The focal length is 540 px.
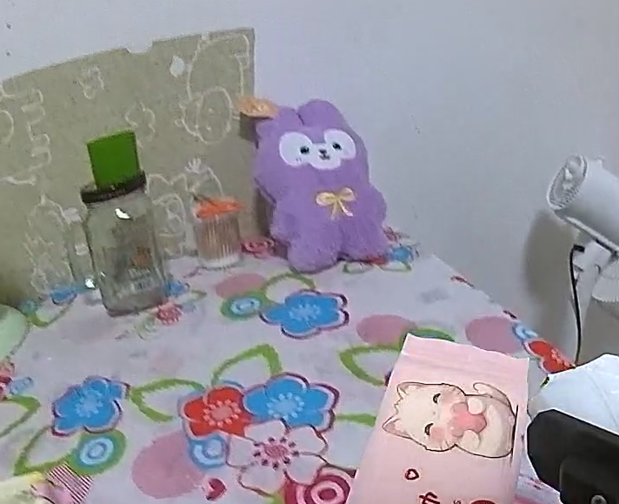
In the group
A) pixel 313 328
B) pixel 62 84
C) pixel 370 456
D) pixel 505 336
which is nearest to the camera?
pixel 370 456

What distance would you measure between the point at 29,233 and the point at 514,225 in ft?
2.421

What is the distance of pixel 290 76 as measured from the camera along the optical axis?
67.3cm

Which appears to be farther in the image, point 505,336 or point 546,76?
point 546,76

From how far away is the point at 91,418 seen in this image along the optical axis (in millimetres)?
396

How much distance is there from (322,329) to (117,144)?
28.0cm

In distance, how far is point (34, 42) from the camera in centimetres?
55.6

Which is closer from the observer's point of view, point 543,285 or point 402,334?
point 402,334

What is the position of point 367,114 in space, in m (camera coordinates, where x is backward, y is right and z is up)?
(-0.721, 0.072, 0.191)

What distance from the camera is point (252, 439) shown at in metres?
0.353

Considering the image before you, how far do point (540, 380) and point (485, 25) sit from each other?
0.564m

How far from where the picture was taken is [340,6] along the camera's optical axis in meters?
0.656

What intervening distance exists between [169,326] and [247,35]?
37.0 centimetres

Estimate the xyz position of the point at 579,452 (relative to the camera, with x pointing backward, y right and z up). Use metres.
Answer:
(-0.098, 0.058, -0.041)

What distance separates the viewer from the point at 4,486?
20.0 centimetres

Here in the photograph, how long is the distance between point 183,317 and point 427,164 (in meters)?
0.427

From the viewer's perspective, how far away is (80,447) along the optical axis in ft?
1.193

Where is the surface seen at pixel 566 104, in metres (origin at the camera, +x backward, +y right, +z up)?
(-0.803, 0.407, 0.269)

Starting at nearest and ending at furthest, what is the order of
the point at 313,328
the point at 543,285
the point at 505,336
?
1. the point at 505,336
2. the point at 313,328
3. the point at 543,285

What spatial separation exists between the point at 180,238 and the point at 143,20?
291mm

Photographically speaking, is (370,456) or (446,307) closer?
(370,456)

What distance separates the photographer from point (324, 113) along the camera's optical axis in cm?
66.7

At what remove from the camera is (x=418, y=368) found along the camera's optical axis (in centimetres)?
14.7
